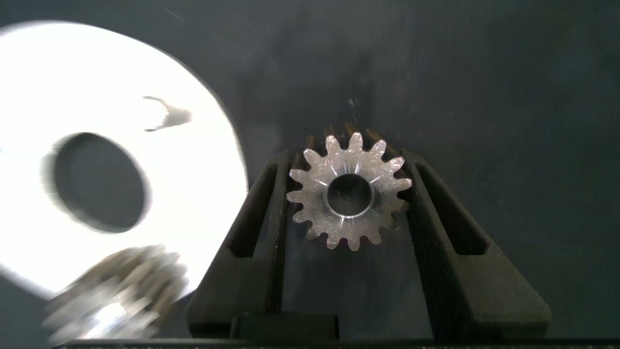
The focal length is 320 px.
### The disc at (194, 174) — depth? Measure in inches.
5.6 inches

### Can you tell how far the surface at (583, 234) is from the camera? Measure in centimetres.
15.7 centimetres

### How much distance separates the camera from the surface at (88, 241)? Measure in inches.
6.0 inches

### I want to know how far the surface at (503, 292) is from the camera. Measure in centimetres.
6.6 centimetres

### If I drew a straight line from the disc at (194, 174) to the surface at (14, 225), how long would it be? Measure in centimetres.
9.3 centimetres

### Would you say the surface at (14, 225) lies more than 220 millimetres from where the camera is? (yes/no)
No

